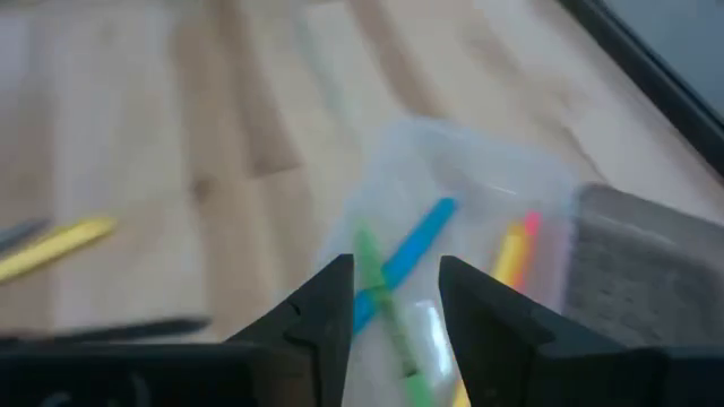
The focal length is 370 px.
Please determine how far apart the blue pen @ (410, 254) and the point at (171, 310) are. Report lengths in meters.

0.150 metres

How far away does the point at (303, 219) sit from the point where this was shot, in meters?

0.254 metres

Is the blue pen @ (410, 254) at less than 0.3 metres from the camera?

yes

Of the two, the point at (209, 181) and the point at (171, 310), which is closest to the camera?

the point at (171, 310)

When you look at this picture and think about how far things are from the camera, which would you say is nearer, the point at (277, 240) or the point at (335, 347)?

the point at (335, 347)

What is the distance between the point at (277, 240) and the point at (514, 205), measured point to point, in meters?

0.169 metres

